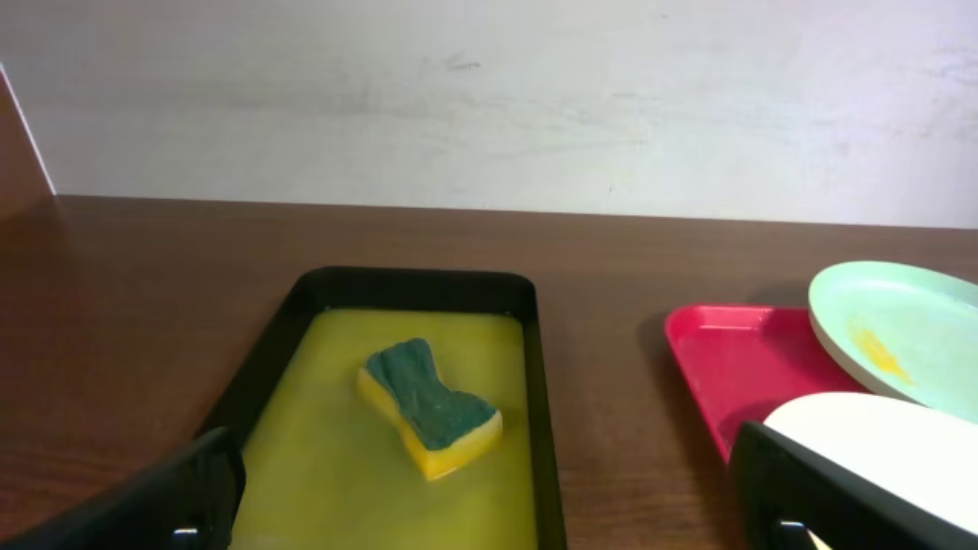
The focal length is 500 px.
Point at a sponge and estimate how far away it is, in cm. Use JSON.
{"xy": [450, 425], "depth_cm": 27.8}
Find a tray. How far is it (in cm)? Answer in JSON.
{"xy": [755, 361], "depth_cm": 38.3}
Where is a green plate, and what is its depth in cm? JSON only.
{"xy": [894, 312], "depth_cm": 42.2}
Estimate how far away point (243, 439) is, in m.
0.291
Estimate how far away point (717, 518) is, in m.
0.269
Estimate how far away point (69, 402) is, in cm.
31.9
